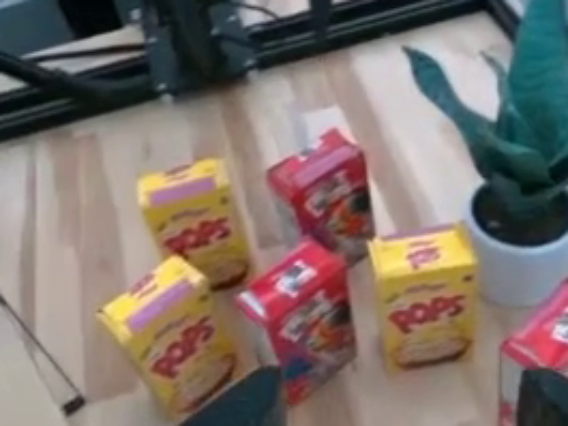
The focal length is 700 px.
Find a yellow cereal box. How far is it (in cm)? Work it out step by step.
Location: (421, 262)
Opposite edges: (381, 303), (474, 290)
Size in pixels = √((474 - 381)² + (303 - 290)²) = 94 px
Real size ≈ 6.8 cm
Distance from the camera = focal length × real size / size in pixels = 700 × 6.8 / 94 = 50.6 cm
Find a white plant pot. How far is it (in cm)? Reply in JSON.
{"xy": [526, 272], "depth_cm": 56.9}
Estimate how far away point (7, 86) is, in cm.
87.8
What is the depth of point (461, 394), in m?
0.56
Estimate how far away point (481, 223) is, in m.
0.58
